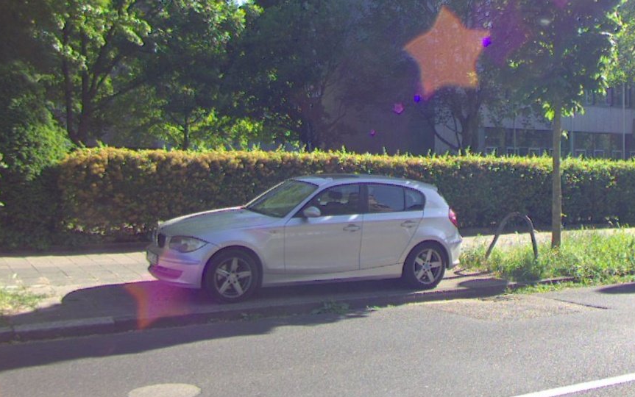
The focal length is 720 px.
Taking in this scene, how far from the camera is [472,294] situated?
9.76 m

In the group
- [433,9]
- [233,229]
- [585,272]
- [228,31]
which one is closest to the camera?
[233,229]

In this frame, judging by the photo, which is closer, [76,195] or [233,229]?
[233,229]

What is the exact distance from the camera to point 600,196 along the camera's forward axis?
60.3 ft

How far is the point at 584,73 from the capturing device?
11.6 meters

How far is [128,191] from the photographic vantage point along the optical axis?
12515 millimetres

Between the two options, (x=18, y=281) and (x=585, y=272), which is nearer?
(x=18, y=281)

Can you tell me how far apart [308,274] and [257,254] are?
0.73 m

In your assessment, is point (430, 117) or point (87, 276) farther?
point (430, 117)

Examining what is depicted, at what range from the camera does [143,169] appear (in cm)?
1256

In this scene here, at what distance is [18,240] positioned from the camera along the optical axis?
38.6 ft

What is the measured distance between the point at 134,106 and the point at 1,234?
3960cm

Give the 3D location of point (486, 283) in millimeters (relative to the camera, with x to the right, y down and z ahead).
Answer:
(2303, 1107, 9868)

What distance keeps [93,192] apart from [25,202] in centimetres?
105

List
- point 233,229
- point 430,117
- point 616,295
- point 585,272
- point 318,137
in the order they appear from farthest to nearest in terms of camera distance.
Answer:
point 318,137 → point 430,117 → point 585,272 → point 616,295 → point 233,229

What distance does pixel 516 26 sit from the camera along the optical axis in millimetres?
10510

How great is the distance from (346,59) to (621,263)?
31.5m

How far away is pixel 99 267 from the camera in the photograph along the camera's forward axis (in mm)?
10720

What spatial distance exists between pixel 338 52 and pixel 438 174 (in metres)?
27.2

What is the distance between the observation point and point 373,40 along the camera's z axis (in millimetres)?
30674

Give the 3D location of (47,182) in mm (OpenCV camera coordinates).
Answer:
(-4491, -261, 12238)

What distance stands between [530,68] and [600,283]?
334cm

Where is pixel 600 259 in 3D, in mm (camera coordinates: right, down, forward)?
(4498, 924, 11449)
